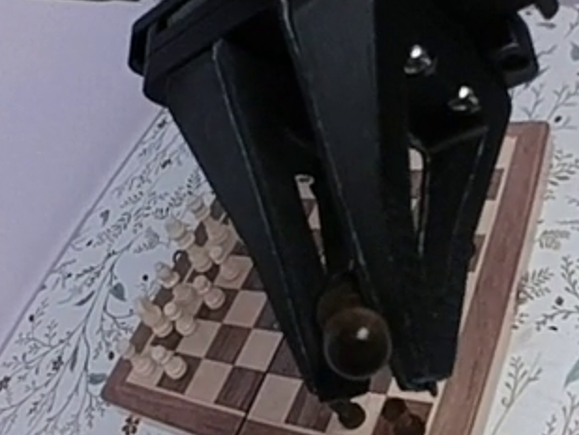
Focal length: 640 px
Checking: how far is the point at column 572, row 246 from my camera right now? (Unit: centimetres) 39.4 cm
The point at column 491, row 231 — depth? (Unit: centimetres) 40.6 cm
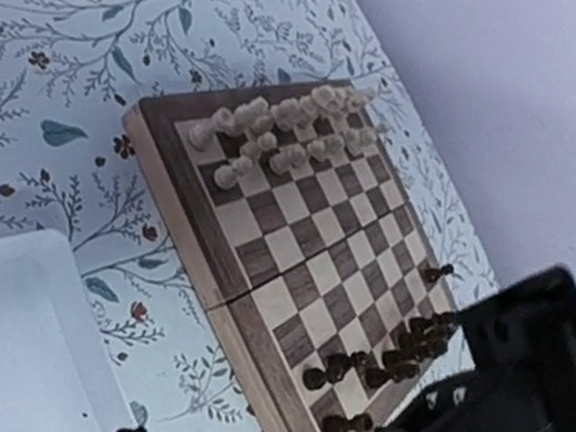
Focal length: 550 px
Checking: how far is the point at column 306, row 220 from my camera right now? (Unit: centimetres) 41.8 cm
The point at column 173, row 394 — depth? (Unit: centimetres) 30.8 cm
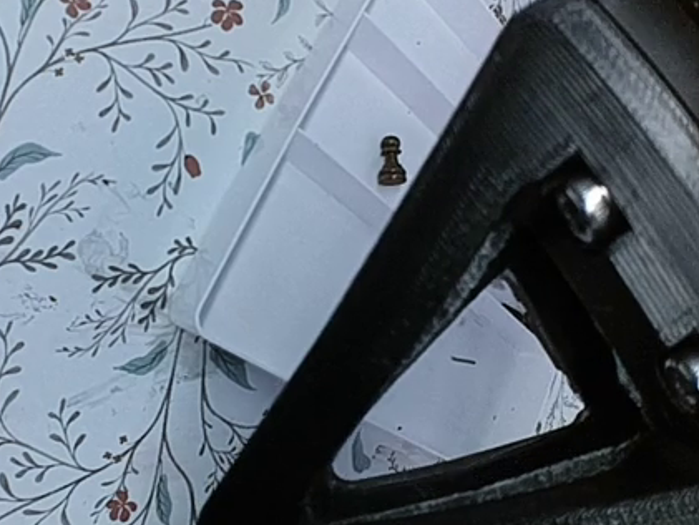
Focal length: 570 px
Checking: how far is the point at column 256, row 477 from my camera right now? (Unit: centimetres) 6.6 cm
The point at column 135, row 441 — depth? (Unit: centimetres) 23.7 cm
